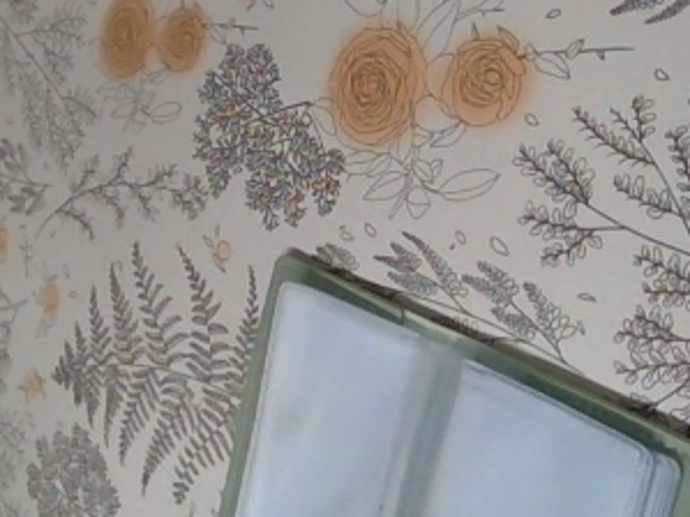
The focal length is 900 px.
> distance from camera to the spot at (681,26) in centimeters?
22.7 cm
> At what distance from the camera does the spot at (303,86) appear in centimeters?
31.3 cm
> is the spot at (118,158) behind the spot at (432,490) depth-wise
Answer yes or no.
yes
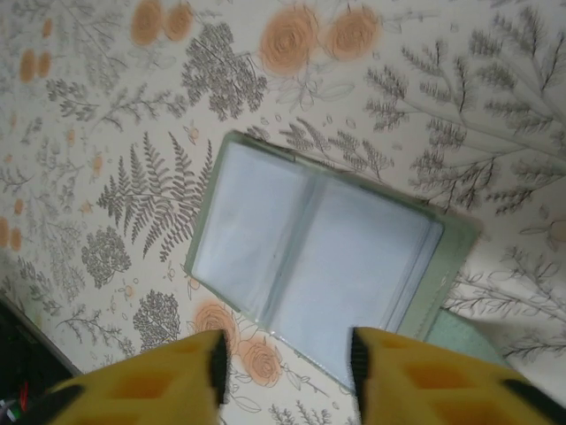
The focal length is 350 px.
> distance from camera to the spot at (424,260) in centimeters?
16.3 cm
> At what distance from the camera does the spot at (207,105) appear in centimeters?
24.5 cm
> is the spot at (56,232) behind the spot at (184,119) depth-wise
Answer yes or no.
yes
